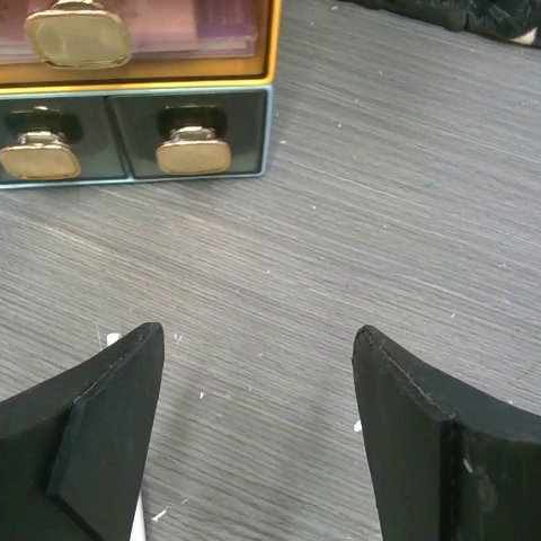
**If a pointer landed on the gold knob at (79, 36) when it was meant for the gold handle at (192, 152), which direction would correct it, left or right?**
right

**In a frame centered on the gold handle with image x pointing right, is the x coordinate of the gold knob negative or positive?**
negative

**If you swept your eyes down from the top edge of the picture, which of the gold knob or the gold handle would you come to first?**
the gold knob

